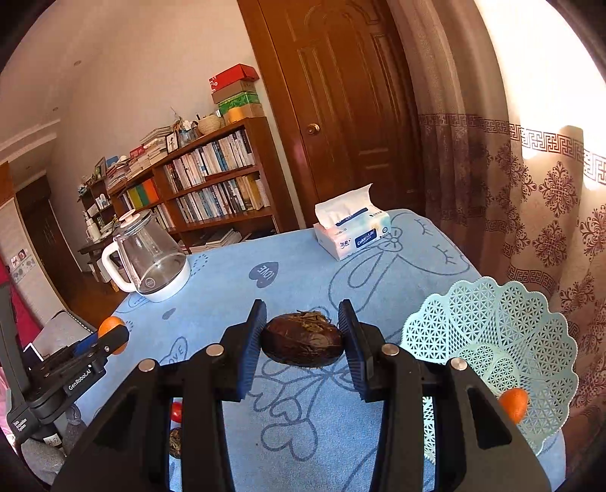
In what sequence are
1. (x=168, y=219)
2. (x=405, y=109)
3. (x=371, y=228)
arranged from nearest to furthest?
1. (x=371, y=228)
2. (x=405, y=109)
3. (x=168, y=219)

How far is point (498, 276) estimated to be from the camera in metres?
0.71

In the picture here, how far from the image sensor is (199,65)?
1.03m

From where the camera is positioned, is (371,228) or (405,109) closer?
(371,228)

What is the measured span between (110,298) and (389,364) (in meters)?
3.30

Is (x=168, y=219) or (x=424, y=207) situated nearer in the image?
(x=424, y=207)

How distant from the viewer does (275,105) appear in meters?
1.17

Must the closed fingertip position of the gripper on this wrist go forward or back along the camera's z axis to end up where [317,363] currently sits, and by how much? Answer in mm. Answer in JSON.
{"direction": "back", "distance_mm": 34}

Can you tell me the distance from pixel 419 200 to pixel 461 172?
0.53m

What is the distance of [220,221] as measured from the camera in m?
1.44

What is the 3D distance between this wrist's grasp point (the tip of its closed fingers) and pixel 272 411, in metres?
0.17

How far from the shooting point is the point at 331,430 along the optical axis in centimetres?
17.9

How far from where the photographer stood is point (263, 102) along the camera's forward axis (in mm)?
1172

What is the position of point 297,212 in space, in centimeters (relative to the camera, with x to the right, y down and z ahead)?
(-1.9, -23.3, 150.4)

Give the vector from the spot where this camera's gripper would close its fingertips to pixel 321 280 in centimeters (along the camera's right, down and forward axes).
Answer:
(3.3, 1.8, 25.5)

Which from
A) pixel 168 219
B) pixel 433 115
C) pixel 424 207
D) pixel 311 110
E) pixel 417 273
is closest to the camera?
pixel 417 273

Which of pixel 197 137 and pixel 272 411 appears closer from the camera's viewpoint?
pixel 272 411

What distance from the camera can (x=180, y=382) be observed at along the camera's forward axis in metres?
0.06

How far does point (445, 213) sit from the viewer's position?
85.8cm

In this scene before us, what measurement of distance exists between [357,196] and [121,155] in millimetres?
2221

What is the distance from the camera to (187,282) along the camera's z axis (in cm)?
49.5

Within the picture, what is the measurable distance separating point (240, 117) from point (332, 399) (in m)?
1.23

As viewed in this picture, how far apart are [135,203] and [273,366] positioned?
208.6 centimetres

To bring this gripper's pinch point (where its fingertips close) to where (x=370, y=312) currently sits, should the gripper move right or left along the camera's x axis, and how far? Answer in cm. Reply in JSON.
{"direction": "right", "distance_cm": 9.4}

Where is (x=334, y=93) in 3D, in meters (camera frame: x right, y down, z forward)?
(0.184, -0.841, 1.060)

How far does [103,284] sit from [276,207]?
3169 millimetres

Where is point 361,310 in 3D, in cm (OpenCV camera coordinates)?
(8.3, 8.7, 30.7)
